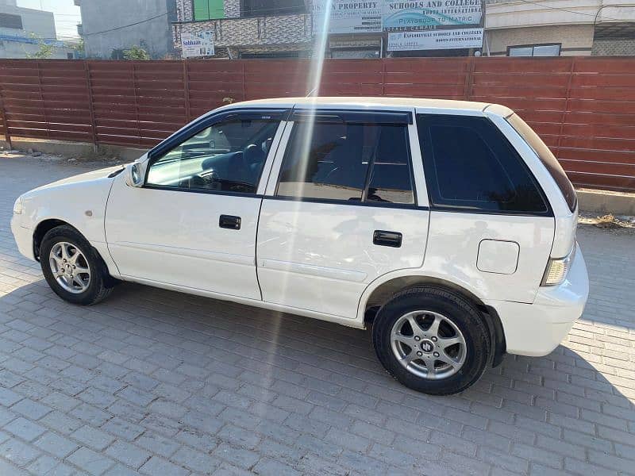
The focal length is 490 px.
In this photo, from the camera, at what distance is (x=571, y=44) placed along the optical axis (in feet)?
60.7

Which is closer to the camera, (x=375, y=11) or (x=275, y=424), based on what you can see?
(x=275, y=424)

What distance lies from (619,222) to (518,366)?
479 cm

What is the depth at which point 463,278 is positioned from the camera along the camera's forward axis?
115 inches

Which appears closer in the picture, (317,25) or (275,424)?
(275,424)

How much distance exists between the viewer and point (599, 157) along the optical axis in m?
7.71

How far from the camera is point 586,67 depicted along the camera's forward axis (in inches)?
294

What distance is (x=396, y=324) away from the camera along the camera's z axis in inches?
124

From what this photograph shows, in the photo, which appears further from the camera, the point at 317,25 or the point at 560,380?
the point at 317,25

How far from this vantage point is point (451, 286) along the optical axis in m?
3.00

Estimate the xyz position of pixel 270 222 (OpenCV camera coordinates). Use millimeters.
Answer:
(-322, -106, 3312)

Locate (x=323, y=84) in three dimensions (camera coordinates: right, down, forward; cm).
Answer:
(12, -297, 938)

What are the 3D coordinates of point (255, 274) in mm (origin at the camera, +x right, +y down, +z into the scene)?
(-437, 262, 3445)

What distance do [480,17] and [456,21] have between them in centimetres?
96

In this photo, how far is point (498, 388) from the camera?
130 inches

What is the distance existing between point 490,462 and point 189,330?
2422 millimetres

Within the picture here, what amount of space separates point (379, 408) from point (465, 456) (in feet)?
1.94

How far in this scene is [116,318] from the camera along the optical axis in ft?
13.4

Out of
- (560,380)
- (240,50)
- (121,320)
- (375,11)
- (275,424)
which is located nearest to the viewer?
(275,424)

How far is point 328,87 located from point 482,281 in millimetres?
7319

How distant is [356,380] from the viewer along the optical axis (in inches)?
131

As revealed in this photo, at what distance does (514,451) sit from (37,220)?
4036 mm

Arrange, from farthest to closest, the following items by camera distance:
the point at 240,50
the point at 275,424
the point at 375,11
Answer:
the point at 240,50
the point at 375,11
the point at 275,424
